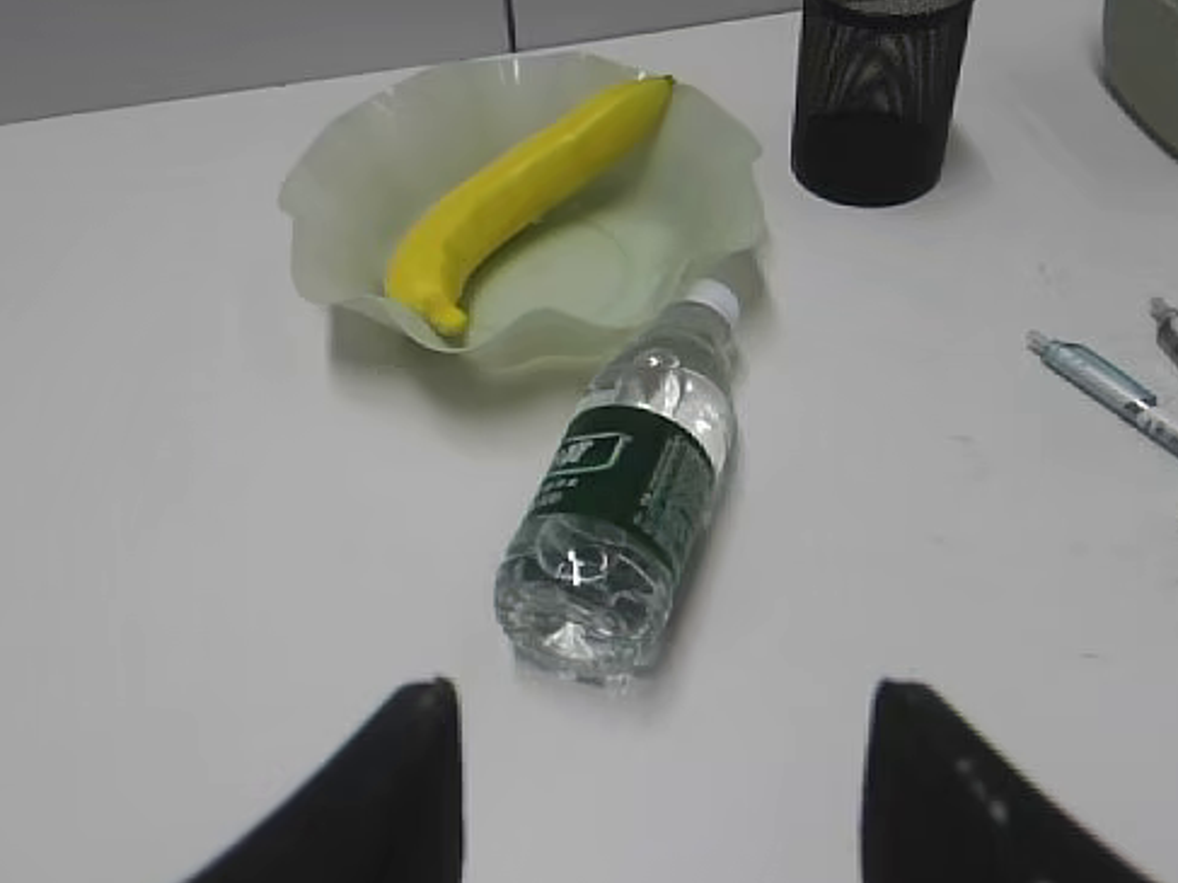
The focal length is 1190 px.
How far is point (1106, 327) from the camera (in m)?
0.528
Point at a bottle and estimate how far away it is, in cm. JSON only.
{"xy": [620, 514], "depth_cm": 39.0}
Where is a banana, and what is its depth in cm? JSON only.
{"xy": [562, 158], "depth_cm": 56.1}
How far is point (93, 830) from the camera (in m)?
0.383
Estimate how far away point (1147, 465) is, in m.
0.473
